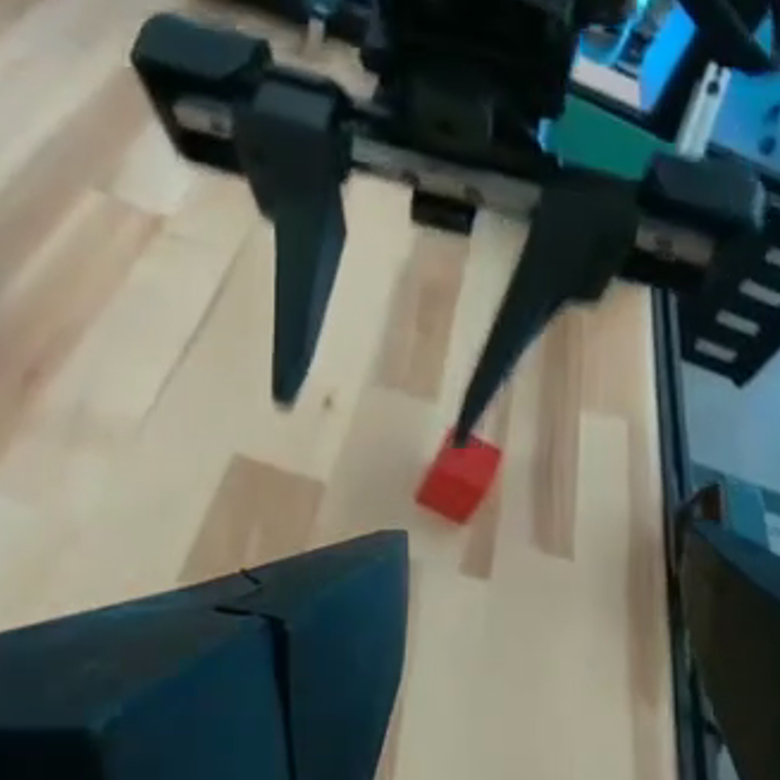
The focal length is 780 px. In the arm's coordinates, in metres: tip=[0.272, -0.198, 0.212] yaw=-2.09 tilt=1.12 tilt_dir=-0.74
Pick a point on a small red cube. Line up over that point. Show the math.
Small red cube: at (459, 480)
Going straight down, the gripper lands: below the image
Offset right in the image ≈ 0.063 m
Offset up in the image ≈ 0.167 m
Image right, in the arm's axes = (cos(yaw), sin(yaw)) = (cos(-2.09), sin(-2.09)) = (-0.496, -0.868)
Image up, in the arm's axes = (-sin(yaw), cos(yaw)) = (0.868, -0.496)
Move = offset right * image right + offset up * image up = 0.063 * (-0.496, -0.868) + 0.167 * (0.868, -0.496) = (0.114, -0.138) m
New position = tip + move = (0.272, -0.198) + (0.114, -0.138) = (0.386, -0.336) m
Length of the move = sqrt(0.114^2 + (-0.138)^2) = 0.179 m
Lined up before moving (within 0.02 m)? 0.179 >= 0.02, so no
